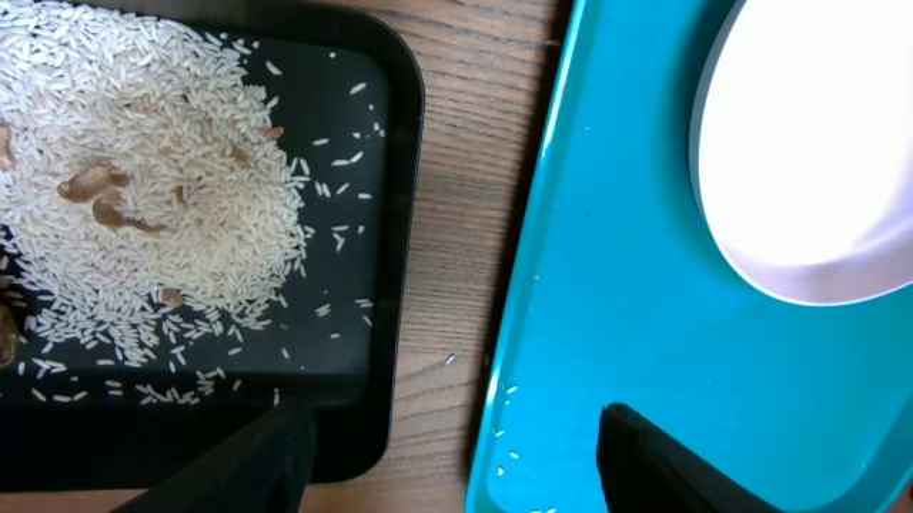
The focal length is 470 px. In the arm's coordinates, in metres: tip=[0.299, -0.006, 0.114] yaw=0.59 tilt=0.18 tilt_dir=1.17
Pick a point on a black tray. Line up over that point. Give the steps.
Black tray: at (93, 443)
Spot straight below the gripper: (414, 238)
Error right in the picture ≈ -0.145 m
Error up in the picture ≈ -0.085 m
Picture right, in the arm's axes = (cos(yaw), sin(yaw)) = (cos(0.59), sin(0.59)) = (0.831, 0.556)
Picture up, in the arm's axes = (-sin(yaw), cos(yaw)) = (-0.556, 0.831)
Move = error right * picture right + error up * picture up = -0.145 * (0.831, 0.556) + (-0.085) * (-0.556, 0.831) = (-0.073, -0.151) m
Target = tip + move = (0.299, -0.006) + (-0.073, -0.151) = (0.226, -0.157) m
Length of the move = sqrt((-0.073)^2 + (-0.151)^2) = 0.168 m
Already lined up (within 0.02 m)? 0.168 >= 0.02, so no
